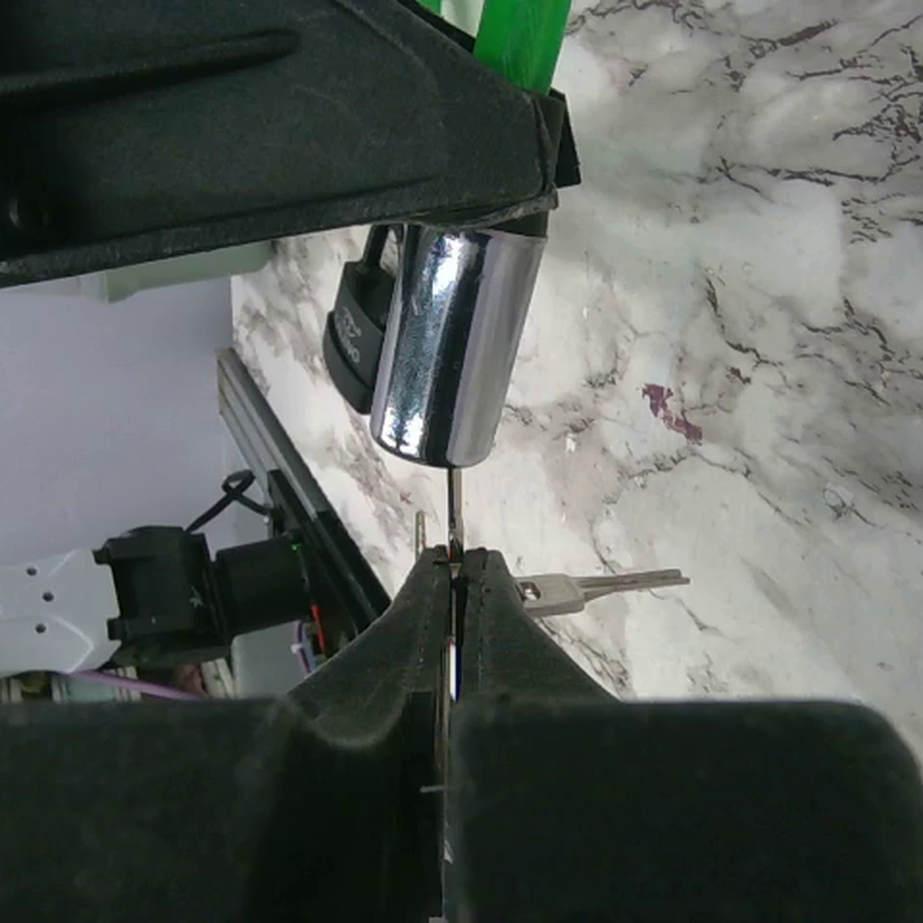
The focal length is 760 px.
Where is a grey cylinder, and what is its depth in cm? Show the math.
Position in the image: (466, 283)
Endpoints: (432, 464), (476, 231)
Apparent size = sqrt((476 - 432)^2 + (464 - 231)^2) = 237 px
True size ≈ 3.8 cm
Distance = focal length * true size / apparent size = 760 * 3.8 / 237 = 12.2 cm
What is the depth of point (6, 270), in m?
0.101
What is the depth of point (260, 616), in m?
0.521
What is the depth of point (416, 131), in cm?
9.9
